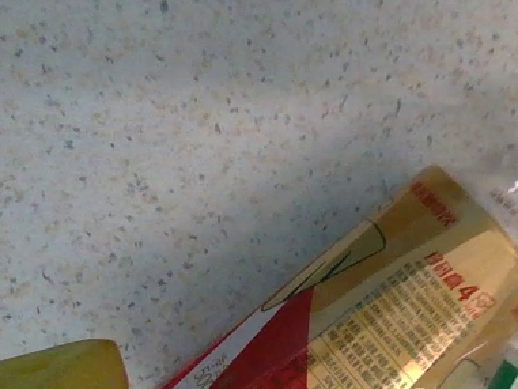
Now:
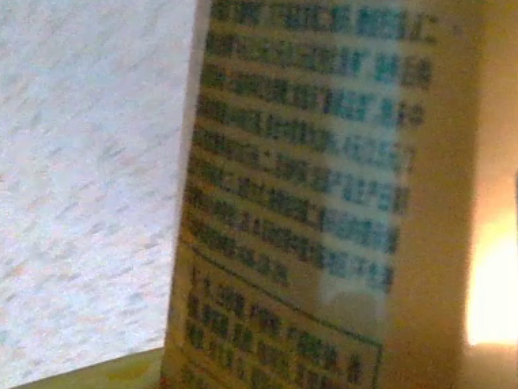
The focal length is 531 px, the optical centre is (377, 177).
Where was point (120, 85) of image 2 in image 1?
[158, 126]
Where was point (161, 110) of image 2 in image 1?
[193, 156]
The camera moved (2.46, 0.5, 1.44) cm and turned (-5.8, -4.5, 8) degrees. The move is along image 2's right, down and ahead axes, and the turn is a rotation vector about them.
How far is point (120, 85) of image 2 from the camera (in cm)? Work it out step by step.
Match in image 1: (158, 126)
Lens distortion: small
Without the rotation = (158, 126) rotated by (5.8, 4.5, -8) degrees = (194, 101)
Parallax in x = 194 − 120 = 74 px
Pixels from centre = 194 − 377 = -183 px
Depth = (focal length × move right − pixels from centre × move ahead) ÷ parallax = (531 × 2.46 − (-183) × 1.44) ÷ 74 = (1306.26 − (-263.52)) ÷ 74 = 1569.78 ÷ 74 = 21.2 cm
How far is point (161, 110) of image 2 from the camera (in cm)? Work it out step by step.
Match in image 1: (193, 156)
Lens distortion: small
Without the rotation = (193, 156) rotated by (5.8, 4.5, -8) degrees = (233, 126)
Parallax in x = 233 − 161 = 72 px
Pixels from centre = 233 − 377 = -144 px
Depth = (focal length × move right − pixels from centre × move ahead) ÷ parallax = (531 × 2.46 − (-144) × 1.44) ÷ 72 = (1306.26 − (-207.36)) ÷ 72 = 1513.62 ÷ 72 = 21.0 cm
